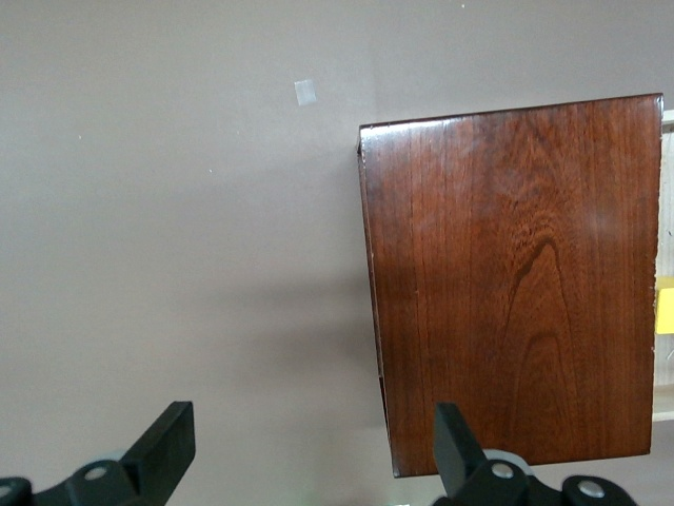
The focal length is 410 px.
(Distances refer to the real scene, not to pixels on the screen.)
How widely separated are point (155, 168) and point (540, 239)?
490mm

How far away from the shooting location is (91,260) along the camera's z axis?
0.587 m

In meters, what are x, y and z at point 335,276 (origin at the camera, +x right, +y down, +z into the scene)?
(-0.007, 0.027, 0.587)

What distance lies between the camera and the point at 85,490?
9.7 centimetres

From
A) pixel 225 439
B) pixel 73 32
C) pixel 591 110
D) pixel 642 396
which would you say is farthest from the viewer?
pixel 225 439

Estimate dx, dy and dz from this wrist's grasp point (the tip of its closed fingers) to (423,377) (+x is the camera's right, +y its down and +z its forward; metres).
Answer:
(0.090, 0.052, 0.224)

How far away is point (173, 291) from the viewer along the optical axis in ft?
1.948

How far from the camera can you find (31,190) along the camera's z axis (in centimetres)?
56.9

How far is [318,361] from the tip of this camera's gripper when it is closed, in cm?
45.6

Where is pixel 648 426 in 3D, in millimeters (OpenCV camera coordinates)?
(302, 165, 397)

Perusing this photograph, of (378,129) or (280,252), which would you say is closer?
(378,129)

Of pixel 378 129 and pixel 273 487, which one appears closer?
pixel 378 129

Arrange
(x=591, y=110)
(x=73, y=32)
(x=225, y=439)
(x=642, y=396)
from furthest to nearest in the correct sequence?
(x=225, y=439) → (x=73, y=32) → (x=642, y=396) → (x=591, y=110)

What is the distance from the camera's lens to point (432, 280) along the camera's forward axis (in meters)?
0.370

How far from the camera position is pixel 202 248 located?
58.2 centimetres

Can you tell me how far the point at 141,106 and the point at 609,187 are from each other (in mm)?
557

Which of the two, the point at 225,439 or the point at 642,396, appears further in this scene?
the point at 225,439

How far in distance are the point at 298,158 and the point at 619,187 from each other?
0.371m

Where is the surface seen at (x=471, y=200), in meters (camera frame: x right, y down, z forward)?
(0.114, -0.050, 0.356)

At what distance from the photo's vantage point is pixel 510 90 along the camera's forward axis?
537 mm

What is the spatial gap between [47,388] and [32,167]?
1.096 ft

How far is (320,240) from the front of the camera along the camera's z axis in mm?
578

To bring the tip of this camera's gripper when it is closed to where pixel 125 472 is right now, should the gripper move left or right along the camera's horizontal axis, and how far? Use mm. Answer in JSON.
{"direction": "left", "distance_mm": 47}

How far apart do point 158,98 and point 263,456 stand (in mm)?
551

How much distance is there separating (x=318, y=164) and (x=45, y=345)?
49.3 centimetres

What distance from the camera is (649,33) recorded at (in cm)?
52.2

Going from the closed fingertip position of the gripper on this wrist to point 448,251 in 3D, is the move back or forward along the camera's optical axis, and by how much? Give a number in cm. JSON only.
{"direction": "forward", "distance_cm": 20.0}
